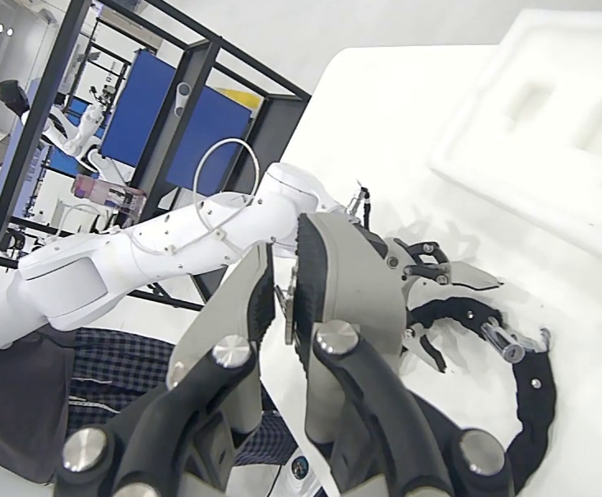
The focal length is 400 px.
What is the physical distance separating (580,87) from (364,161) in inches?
12.90

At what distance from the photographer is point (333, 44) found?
79.61 inches

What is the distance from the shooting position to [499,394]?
379 mm

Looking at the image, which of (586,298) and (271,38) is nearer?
(586,298)

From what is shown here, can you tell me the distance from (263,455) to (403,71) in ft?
3.264

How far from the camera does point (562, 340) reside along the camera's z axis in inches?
13.82

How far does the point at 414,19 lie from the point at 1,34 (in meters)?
6.696

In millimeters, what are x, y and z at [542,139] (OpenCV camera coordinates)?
(235, -106, 386)

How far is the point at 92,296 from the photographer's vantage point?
1.602 feet

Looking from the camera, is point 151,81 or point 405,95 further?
point 151,81

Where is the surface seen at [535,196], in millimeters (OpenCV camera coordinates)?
(218, -48, 371)

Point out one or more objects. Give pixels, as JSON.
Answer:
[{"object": "key", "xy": [284, 309]}]

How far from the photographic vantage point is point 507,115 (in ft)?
1.396

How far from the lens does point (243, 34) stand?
10.182ft

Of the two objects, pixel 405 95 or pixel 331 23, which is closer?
pixel 405 95

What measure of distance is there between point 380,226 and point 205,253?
25.4 centimetres

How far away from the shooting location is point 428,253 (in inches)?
15.39

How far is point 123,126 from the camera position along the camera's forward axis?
1837 millimetres
